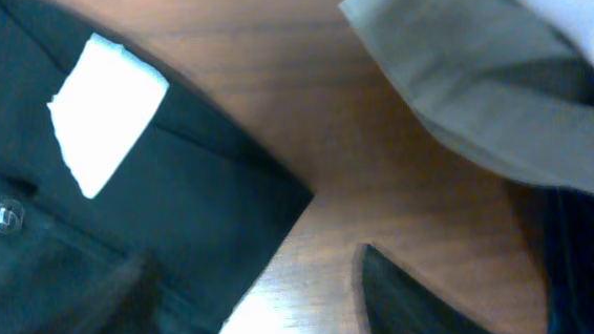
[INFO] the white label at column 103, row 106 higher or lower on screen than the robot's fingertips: higher
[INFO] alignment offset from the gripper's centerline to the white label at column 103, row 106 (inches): left 3 and up 1
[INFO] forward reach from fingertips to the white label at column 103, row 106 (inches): 3
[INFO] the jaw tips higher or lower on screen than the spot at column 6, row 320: higher
